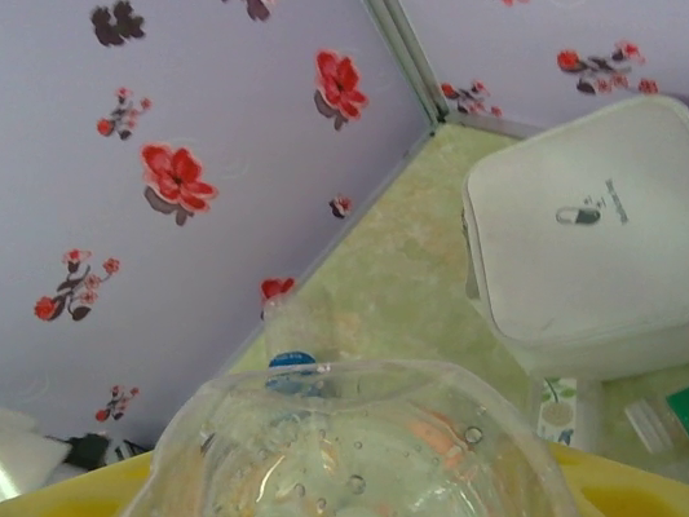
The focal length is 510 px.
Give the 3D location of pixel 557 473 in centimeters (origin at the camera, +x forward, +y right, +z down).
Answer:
(7.3, 3.1, 3.1)

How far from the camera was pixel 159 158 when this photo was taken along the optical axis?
25.21 inches

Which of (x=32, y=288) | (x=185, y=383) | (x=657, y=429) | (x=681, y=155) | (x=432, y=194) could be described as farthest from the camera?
(x=185, y=383)

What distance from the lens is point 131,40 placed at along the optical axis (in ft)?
1.88

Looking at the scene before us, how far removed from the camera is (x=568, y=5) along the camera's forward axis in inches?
20.80

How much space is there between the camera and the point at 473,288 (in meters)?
0.52

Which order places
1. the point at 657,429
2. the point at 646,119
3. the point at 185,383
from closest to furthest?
the point at 657,429 < the point at 646,119 < the point at 185,383

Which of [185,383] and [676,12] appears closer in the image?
[676,12]

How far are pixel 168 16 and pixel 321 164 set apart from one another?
11.54 inches

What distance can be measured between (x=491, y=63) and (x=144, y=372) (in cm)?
66.0

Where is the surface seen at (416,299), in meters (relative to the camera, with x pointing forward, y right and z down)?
(0.630, 0.090, 0.051)

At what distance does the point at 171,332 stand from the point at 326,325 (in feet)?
0.78

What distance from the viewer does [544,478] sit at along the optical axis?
7.2 centimetres

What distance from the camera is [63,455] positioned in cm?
15.2

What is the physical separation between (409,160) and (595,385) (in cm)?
47.7

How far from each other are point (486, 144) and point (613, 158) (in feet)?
0.83

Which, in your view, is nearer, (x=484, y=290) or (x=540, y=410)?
(x=540, y=410)

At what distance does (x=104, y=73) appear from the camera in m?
0.57

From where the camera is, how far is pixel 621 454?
0.43 meters

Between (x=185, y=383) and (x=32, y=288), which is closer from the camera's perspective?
(x=32, y=288)

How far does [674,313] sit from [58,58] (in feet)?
2.10

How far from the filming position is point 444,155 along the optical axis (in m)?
0.76

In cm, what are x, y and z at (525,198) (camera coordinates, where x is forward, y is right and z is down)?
(51.9, 18.6, -6.2)
